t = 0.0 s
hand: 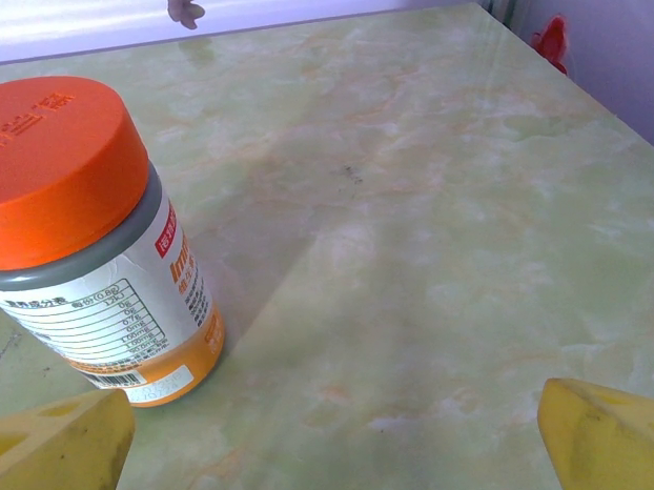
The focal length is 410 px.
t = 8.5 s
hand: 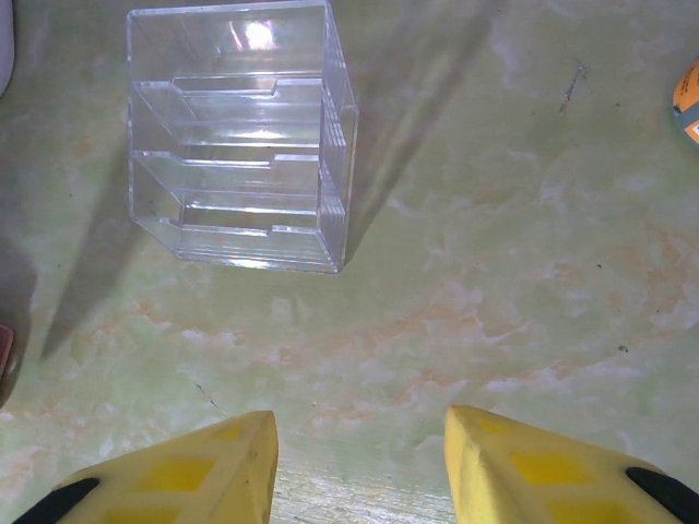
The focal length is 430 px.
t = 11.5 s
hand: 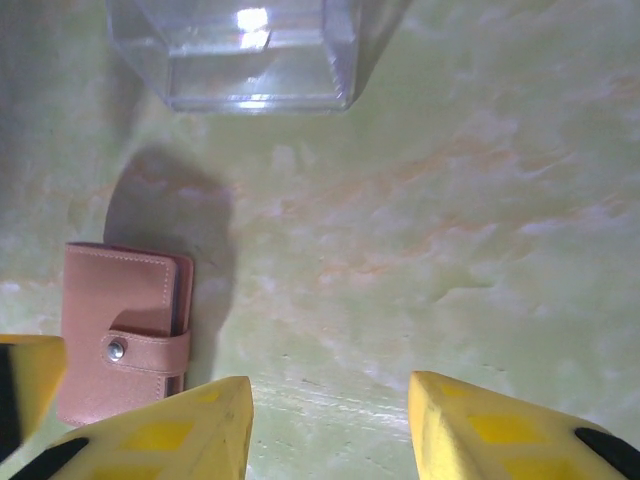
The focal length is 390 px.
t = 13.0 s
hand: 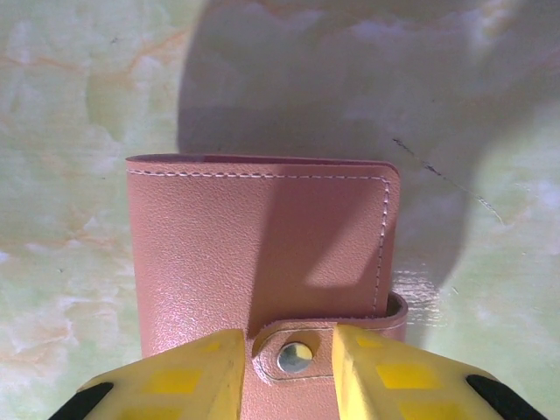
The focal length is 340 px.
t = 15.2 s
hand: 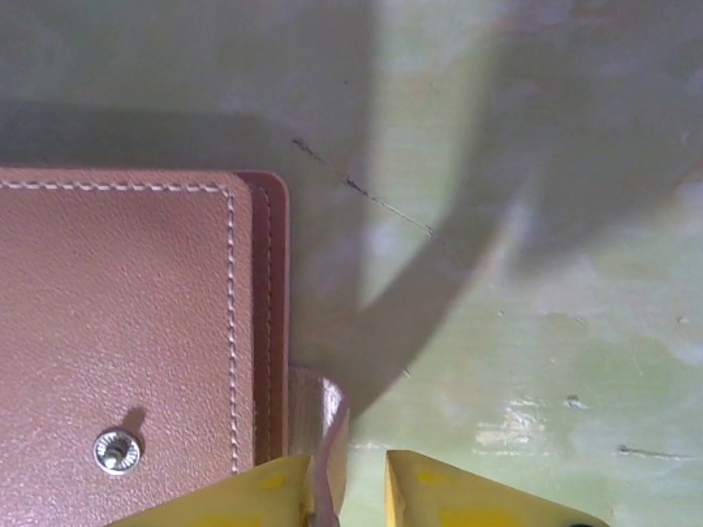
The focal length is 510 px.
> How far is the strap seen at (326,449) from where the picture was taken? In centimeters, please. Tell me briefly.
Around 10.2cm.
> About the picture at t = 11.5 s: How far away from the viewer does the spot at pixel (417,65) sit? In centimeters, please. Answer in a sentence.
The depth is 18.2cm.
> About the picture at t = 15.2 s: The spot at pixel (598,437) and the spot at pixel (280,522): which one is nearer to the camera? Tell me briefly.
The spot at pixel (280,522).
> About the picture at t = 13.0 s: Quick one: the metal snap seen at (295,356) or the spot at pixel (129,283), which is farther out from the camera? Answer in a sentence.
I think the spot at pixel (129,283).
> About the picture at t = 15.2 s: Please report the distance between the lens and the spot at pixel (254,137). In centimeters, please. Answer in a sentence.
I'd say 10.0cm.
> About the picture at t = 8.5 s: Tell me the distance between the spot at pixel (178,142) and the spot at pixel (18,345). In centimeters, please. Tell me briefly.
Best guess: 18.0cm.
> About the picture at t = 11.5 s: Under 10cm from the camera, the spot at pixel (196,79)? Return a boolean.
False
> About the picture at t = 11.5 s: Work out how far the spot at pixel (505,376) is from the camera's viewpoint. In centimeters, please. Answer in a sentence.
The spot at pixel (505,376) sits about 17.6cm away.
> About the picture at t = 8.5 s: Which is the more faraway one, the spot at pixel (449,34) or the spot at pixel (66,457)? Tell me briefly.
the spot at pixel (66,457)
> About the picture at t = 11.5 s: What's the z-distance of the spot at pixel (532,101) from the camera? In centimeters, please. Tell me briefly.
Roughly 16.9cm from the viewpoint.
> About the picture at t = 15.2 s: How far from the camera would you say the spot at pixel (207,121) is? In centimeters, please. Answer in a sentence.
The depth is 10.0cm.
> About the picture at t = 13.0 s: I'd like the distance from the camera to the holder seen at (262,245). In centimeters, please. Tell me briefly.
8.8cm, roughly.
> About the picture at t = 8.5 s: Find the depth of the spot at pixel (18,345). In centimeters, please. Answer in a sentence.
I'd say 28.5cm.
